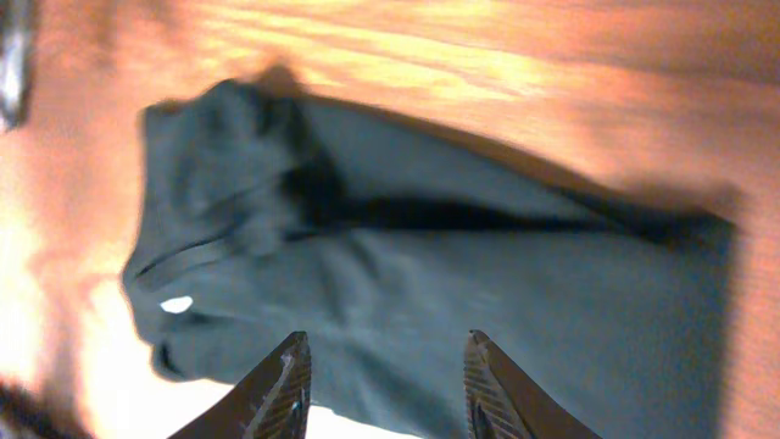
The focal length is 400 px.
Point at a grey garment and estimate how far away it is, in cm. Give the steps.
Pixel: (334, 229)
Opposite edges: (142, 216), (721, 352)
Span in pixels = √((721 − 142)² + (352 − 216)²) = 595 px
Physical span ≈ 36.2 cm
Distance = focal length × physical span / span in pixels = 400 × 36.2 / 595 = 24.3 cm
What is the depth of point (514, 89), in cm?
20.8
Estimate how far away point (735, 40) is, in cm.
17.0
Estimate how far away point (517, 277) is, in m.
0.20
